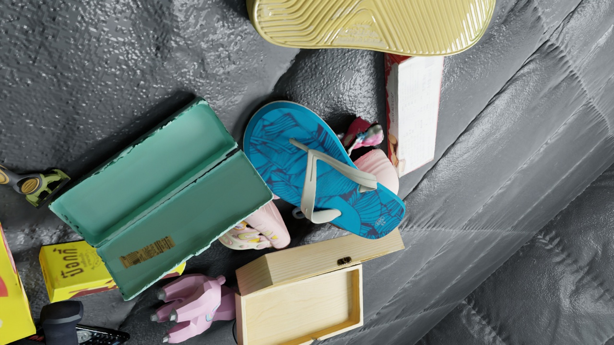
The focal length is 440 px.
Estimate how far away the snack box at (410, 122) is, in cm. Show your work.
Endpoints: (407, 56), (400, 176)
Real size ~ 18.4 cm
Size in pixels = sqrt((407 - 400)**2 + (176 - 56)**2) = 120 px
Distance from the camera = focal length * real size / size in pixels = 440 * 18.4 / 120 = 67.5 cm
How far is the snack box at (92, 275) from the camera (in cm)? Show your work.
Endpoints: (46, 292), (186, 262)
Real size ~ 16.8 cm
Size in pixels = sqrt((186 - 46)**2 + (292 - 262)**2) = 143 px
Distance from the camera = focal length * real size / size in pixels = 440 * 16.8 / 143 = 51.7 cm
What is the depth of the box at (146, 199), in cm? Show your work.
Endpoints: (86, 242), (233, 138)
Real size ~ 18.7 cm
Size in pixels = sqrt((233 - 86)**2 + (242 - 138)**2) = 180 px
Distance from the camera = focal length * real size / size in pixels = 440 * 18.7 / 180 = 45.7 cm
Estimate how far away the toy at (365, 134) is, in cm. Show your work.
Endpoints: (342, 142), (382, 127)
Real size ~ 6.1 cm
Size in pixels = sqrt((382 - 342)**2 + (142 - 127)**2) = 43 px
Distance from the camera = focal length * real size / size in pixels = 440 * 6.1 / 43 = 62.4 cm
